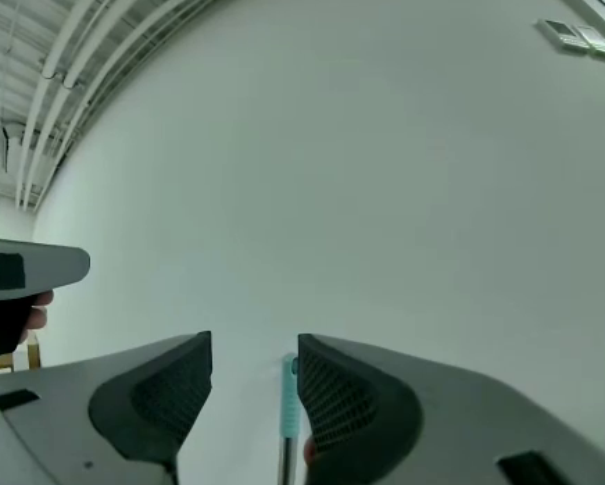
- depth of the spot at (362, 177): 26.7 cm.
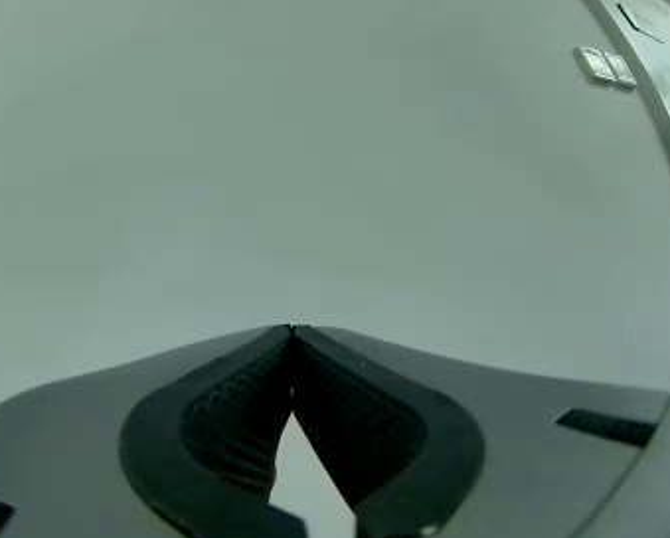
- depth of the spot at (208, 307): 28.9 cm.
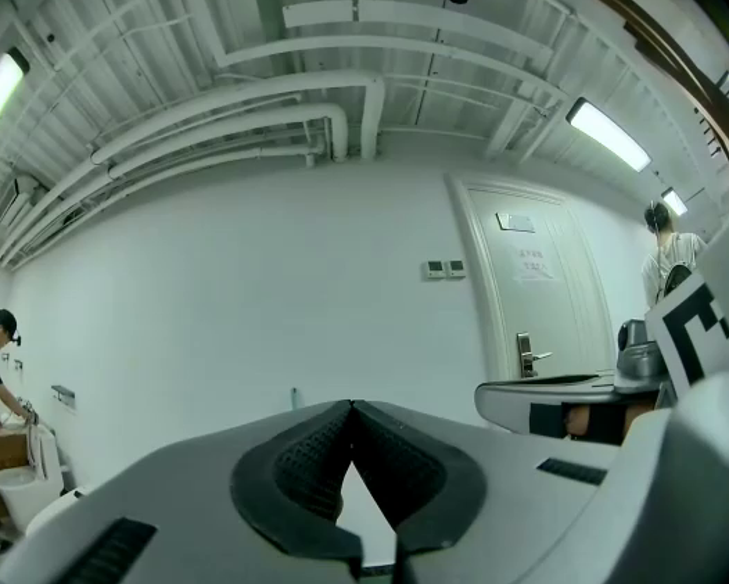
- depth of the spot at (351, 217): 114.2 cm.
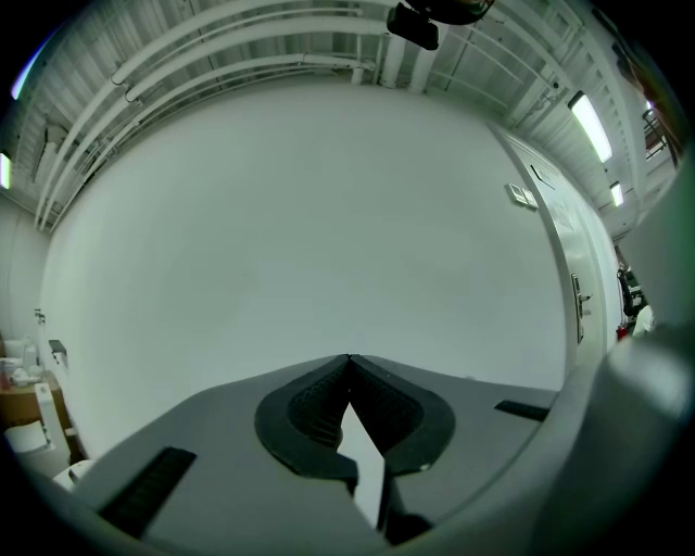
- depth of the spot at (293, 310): 27.7 cm.
